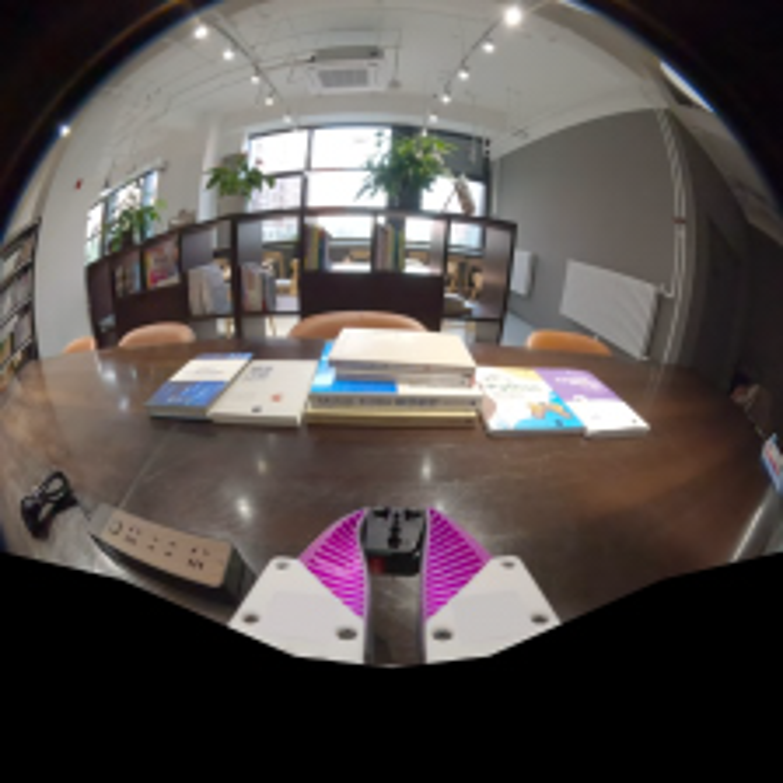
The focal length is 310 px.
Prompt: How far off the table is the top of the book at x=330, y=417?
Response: 2.0 centimeters

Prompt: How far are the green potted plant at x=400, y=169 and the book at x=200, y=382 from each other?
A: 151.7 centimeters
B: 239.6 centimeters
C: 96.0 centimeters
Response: A

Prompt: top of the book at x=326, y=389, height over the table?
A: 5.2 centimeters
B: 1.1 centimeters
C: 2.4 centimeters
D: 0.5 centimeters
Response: A

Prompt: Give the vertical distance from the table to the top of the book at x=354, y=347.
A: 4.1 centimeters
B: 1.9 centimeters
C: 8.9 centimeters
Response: C

